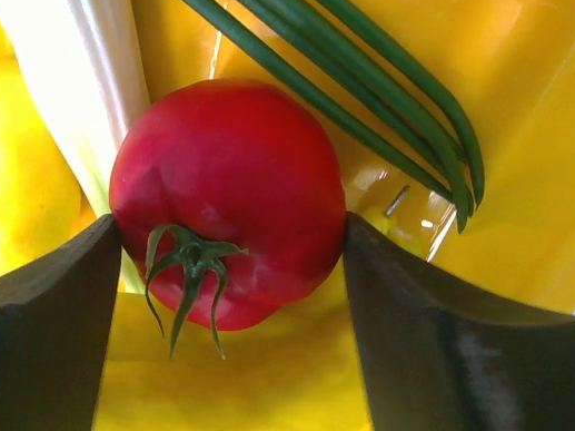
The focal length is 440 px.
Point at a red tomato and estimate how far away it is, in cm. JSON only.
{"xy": [228, 197], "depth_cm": 11.4}
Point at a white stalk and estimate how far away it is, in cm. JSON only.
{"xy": [61, 30], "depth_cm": 13.6}
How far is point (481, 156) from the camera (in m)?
0.144
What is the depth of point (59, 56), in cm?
14.2
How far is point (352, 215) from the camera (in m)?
0.130
